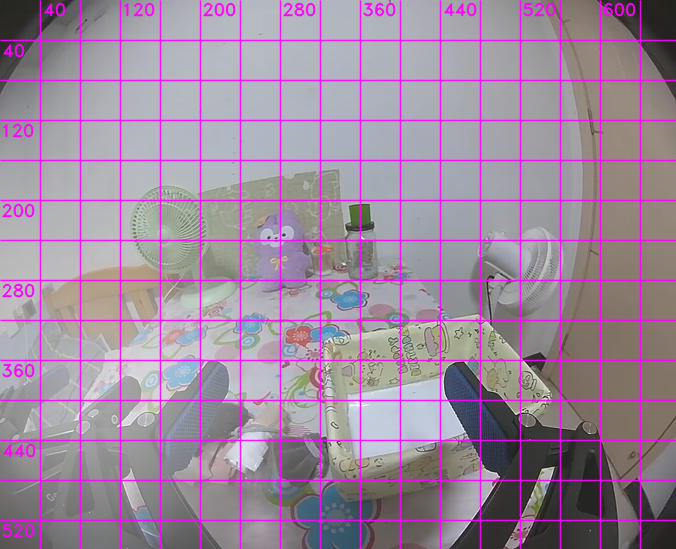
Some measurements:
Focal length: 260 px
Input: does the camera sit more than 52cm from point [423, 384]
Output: no
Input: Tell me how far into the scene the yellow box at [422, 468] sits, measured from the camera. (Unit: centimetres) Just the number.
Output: 15.7
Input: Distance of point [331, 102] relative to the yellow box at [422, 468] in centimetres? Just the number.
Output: 79.3
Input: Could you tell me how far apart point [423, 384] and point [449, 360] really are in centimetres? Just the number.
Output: 4.6
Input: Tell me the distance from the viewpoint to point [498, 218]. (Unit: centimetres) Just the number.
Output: 75.9
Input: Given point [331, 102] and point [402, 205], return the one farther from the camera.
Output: point [402, 205]
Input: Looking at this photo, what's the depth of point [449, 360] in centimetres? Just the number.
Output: 30.1
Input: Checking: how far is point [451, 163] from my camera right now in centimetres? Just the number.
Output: 68.0
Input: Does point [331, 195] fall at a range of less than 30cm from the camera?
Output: no
